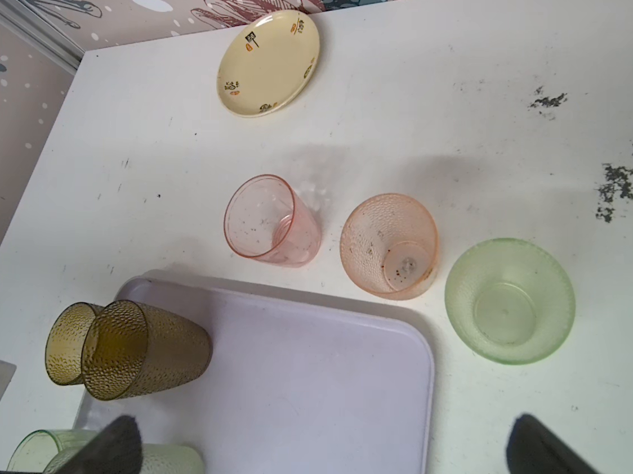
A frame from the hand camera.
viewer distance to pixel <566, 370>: 10.9 in
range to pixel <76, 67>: 29.7 in
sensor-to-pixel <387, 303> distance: 13.6 in
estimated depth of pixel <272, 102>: 18.6 in
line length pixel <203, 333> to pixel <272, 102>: 10.6 in
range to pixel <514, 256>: 9.8 in
